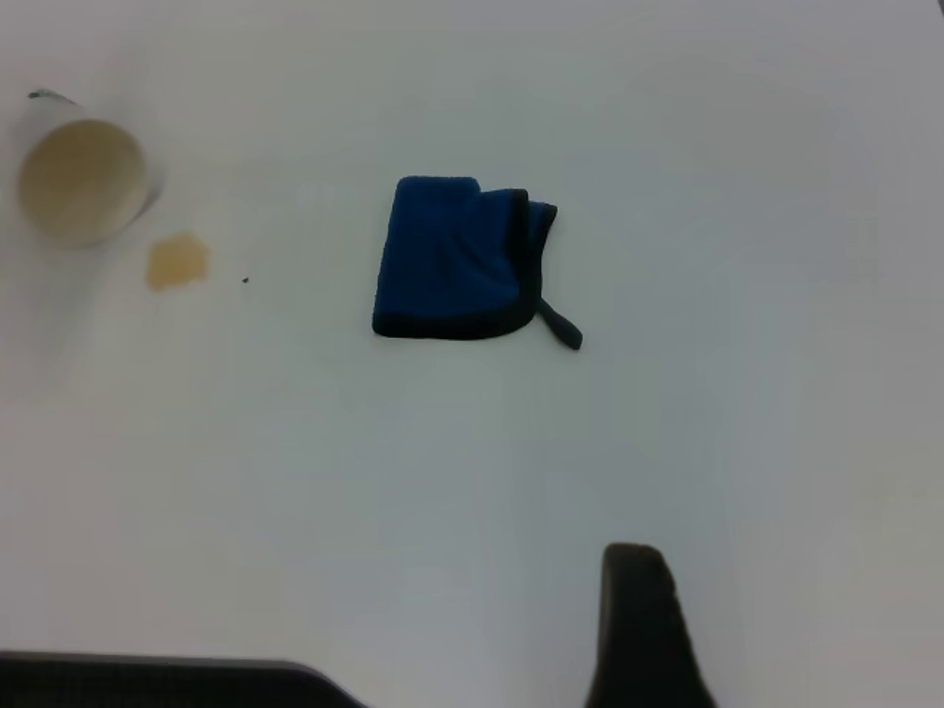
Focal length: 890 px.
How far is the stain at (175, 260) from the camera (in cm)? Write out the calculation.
Physical size ≈ 4.1 cm
Opposite edges: (147, 269), (208, 251)
Size in pixels = √((208 − 147)² + (269 − 251)²) = 64 px
Depth = focal length × physical size / size in pixels = 890 × 4.1 / 64 = 57.0 cm
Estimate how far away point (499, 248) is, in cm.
57.9
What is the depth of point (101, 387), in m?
0.549
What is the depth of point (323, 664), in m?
0.455
